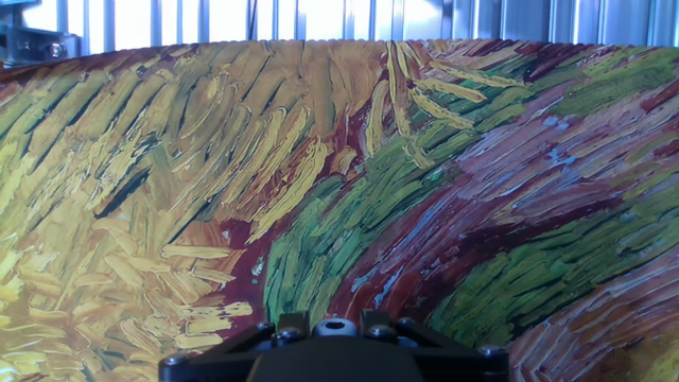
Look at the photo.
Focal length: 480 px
1. How far is the surface at (92, 56) from where the picture was taken? Measure in cm.
roughly 40 cm
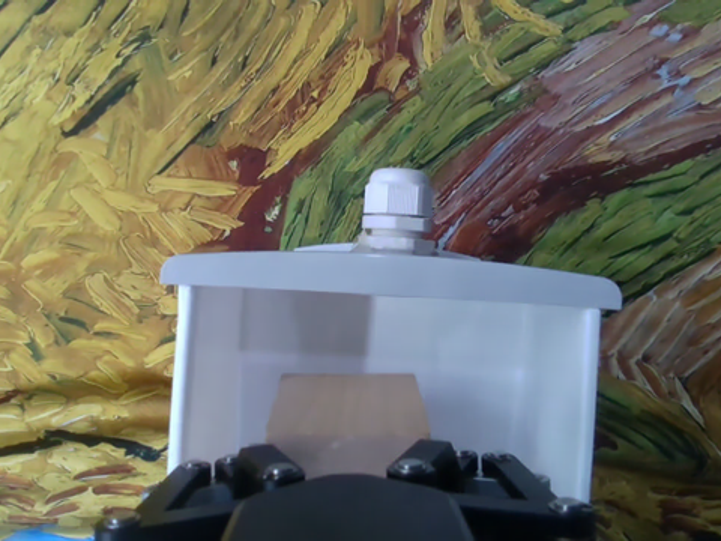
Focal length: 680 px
2. How far is the surface at (520, 181) from where the picture was taken? Measure in cm.
roughly 43 cm
